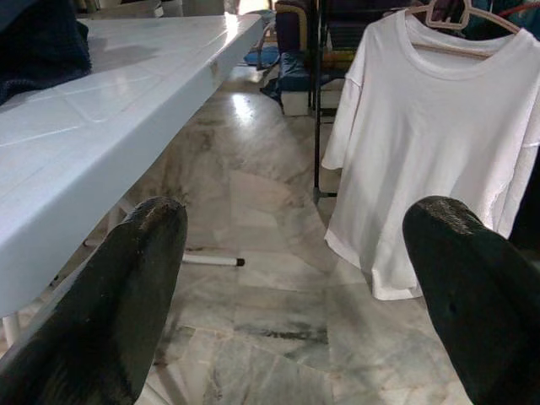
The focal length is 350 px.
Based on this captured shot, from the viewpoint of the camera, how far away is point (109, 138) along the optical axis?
30.7 cm

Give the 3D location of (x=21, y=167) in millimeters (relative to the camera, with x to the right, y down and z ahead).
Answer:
(-206, -28, 279)

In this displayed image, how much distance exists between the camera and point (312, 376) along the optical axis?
855 mm

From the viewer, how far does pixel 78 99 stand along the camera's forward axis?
15.18 inches

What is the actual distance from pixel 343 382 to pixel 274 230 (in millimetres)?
560

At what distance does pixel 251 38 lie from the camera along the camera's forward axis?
25.24 inches

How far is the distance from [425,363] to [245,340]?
18.29 inches

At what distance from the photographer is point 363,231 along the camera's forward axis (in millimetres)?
1063

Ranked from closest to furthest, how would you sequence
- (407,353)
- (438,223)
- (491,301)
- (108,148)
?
(491,301), (438,223), (108,148), (407,353)

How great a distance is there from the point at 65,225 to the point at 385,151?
800 mm

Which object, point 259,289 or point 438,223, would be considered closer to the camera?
point 438,223

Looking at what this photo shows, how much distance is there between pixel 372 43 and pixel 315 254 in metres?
0.66

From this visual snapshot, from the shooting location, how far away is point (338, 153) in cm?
100.1

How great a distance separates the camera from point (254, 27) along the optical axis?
652 mm

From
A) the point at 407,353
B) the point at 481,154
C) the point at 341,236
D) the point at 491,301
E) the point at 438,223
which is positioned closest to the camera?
the point at 491,301

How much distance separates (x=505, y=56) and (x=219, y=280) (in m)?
0.91

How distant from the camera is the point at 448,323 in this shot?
80mm

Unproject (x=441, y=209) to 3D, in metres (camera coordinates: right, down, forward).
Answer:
(0.044, 0.002, 0.090)

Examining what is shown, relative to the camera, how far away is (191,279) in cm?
110.3

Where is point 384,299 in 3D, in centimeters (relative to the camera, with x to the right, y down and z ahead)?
(32.2, 28.6, 99.9)

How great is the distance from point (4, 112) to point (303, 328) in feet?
2.70

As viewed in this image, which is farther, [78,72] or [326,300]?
[326,300]

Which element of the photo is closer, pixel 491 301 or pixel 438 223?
pixel 491 301
